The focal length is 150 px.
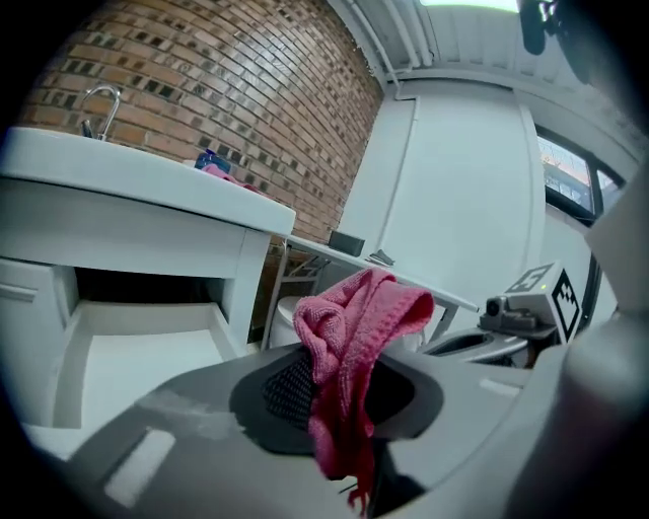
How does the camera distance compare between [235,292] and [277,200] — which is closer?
[235,292]

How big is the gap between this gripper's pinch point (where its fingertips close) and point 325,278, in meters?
1.031

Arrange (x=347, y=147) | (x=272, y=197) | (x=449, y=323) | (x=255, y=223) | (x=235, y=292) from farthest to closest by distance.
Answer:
(x=347, y=147) > (x=272, y=197) > (x=449, y=323) > (x=235, y=292) > (x=255, y=223)

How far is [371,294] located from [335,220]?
1102 millimetres

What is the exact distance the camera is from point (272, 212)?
0.723 feet

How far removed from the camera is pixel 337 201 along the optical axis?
1080 millimetres

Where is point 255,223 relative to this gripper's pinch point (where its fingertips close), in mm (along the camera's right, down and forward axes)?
(-113, -110, 95)

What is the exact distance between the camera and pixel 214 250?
0.199 m

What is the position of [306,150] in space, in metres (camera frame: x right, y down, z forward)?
(-0.117, -0.623, 0.734)

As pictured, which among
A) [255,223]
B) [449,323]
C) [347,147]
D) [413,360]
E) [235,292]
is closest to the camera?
[413,360]

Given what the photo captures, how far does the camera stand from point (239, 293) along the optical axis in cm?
25.5

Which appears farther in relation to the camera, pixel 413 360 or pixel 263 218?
pixel 263 218

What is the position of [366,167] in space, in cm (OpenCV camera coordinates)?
(31.0, -76.3, 109.5)

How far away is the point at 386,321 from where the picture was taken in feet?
0.263

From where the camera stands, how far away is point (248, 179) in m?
0.583

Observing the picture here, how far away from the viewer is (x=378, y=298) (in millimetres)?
94

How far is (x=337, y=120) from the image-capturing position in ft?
2.576

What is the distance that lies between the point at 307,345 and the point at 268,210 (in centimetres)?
19.5

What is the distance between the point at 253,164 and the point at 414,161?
40.56 inches

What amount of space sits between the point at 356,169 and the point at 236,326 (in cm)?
129.3

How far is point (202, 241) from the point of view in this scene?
0.594ft

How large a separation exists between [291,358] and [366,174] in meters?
1.302

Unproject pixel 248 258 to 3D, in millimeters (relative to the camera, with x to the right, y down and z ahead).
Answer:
(-138, -6, 250)

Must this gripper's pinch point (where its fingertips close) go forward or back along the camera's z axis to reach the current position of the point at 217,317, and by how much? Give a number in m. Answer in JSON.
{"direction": "forward", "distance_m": 0.117}

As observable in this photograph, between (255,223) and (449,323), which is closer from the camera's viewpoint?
(255,223)

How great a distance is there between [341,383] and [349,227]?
1130mm

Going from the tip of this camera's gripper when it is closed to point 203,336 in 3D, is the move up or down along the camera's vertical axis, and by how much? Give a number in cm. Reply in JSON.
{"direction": "down", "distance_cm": 8.5}
